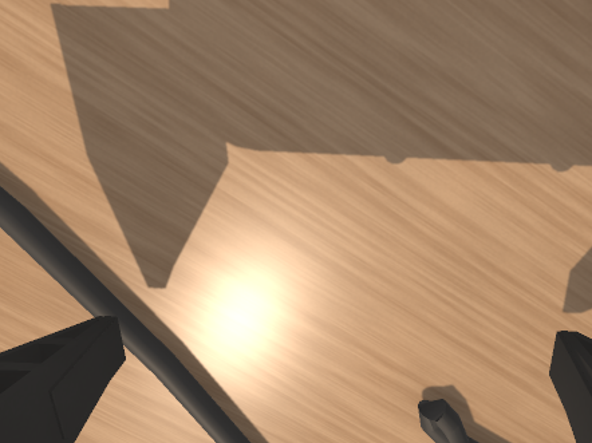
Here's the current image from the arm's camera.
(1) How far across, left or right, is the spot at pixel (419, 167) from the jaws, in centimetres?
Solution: 2 centimetres right
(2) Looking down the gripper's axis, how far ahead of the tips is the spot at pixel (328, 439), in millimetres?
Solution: About 15 millimetres
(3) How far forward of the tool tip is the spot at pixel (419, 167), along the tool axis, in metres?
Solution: About 0.01 metres
